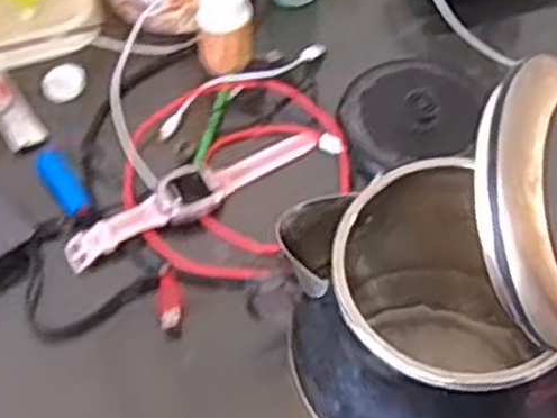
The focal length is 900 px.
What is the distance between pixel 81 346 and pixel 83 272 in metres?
0.060

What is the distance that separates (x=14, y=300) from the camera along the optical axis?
0.717m

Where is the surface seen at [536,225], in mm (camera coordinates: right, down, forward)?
(82, 5, 282)

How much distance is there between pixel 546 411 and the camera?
1.307 ft

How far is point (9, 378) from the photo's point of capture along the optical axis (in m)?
0.683

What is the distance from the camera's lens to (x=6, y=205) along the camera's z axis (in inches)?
30.37

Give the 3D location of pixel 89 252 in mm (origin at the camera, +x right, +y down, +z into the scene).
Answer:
(-147, 32, 722)

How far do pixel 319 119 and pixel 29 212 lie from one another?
0.848 feet

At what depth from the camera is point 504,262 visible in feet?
0.918

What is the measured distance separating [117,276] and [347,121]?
0.237 meters

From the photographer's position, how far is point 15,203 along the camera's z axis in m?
0.773

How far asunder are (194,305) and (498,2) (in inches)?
22.29

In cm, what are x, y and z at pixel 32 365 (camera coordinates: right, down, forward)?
(-17.9, 11.3, 68.8)

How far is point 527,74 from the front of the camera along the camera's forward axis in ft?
0.939

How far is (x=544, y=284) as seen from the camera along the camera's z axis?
29.1cm

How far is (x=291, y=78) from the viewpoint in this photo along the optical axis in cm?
84.9

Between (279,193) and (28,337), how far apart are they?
0.745 feet

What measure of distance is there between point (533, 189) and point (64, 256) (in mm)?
518
